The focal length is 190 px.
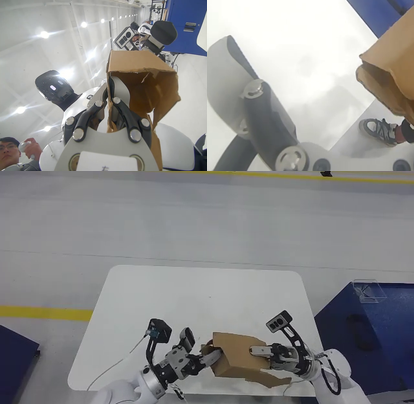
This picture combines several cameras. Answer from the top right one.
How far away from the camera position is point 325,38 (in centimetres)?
52.9

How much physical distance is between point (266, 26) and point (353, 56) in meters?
0.25

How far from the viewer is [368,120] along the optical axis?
1.26 meters

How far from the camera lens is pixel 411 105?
0.12 meters

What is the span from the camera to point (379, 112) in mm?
1368

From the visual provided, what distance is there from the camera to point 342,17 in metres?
0.60

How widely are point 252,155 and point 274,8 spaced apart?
0.47 meters

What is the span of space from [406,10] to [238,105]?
2.230 ft

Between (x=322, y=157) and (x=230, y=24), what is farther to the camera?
(x=230, y=24)

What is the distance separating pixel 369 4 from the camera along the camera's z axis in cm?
67.5

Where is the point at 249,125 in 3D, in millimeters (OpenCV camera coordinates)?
(-21, 14, 80)

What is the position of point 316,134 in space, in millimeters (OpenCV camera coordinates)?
(14, 93, 411)

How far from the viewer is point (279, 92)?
418 mm

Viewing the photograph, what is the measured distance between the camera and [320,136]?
0.41 m

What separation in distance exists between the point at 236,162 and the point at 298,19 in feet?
1.55

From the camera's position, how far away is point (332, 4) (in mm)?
609

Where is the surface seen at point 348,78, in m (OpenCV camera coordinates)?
(0.098, -0.015, 0.503)

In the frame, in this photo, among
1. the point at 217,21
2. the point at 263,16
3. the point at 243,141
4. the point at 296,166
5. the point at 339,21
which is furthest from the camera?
the point at 339,21

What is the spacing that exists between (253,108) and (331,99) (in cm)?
38.2

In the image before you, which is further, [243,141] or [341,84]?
[341,84]

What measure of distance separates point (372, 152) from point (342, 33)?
0.89 meters

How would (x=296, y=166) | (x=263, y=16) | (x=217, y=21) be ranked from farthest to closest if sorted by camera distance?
(x=263, y=16)
(x=217, y=21)
(x=296, y=166)

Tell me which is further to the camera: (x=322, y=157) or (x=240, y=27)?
(x=240, y=27)
